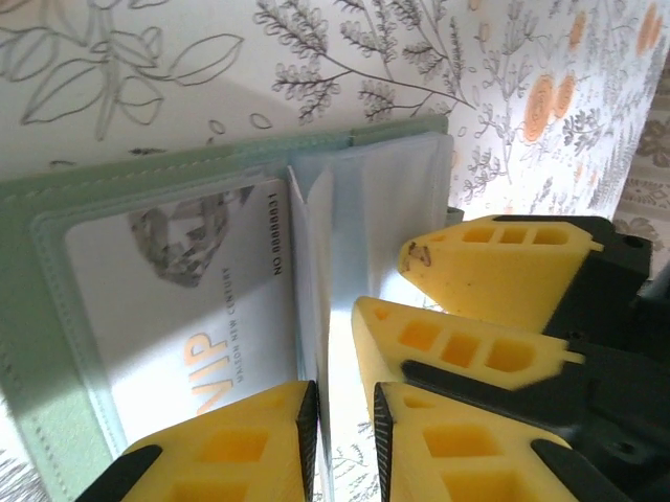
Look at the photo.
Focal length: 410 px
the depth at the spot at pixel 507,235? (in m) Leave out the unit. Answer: 0.143
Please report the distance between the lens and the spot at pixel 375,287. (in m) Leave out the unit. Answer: 0.152
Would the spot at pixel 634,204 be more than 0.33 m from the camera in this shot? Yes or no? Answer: yes
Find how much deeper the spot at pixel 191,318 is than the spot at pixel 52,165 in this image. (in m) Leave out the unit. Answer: 0.028
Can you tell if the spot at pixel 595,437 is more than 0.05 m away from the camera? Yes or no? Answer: yes
